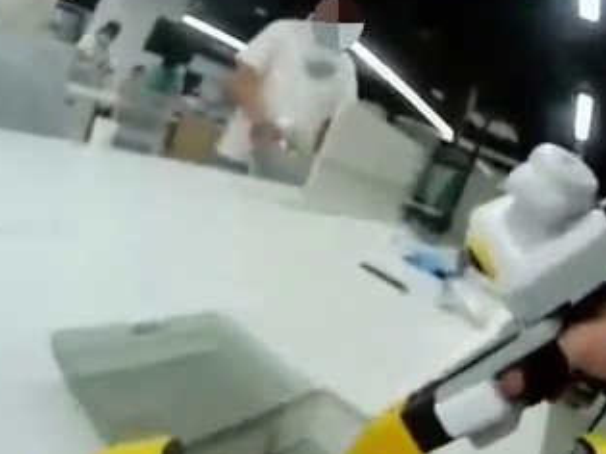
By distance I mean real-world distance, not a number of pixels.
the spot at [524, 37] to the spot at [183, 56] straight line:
3329 mm
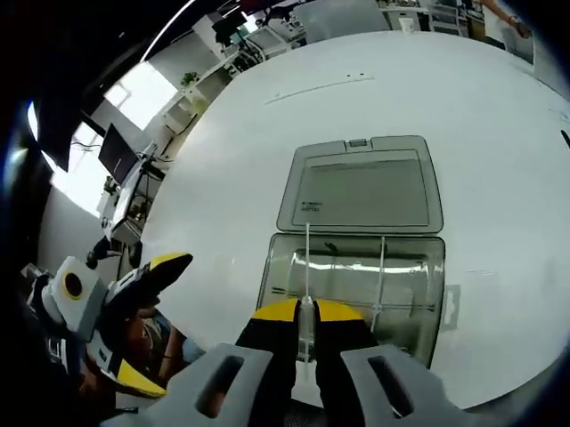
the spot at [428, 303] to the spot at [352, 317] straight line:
116 mm
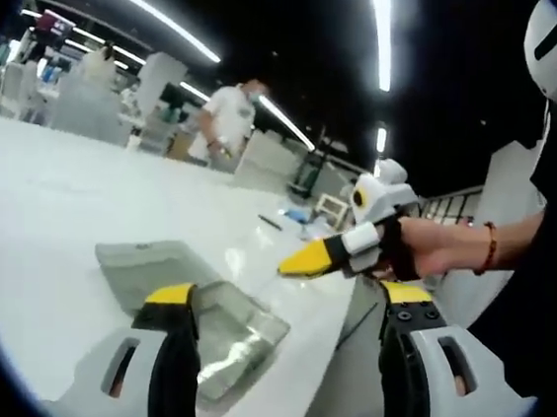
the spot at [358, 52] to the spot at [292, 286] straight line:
3153 mm
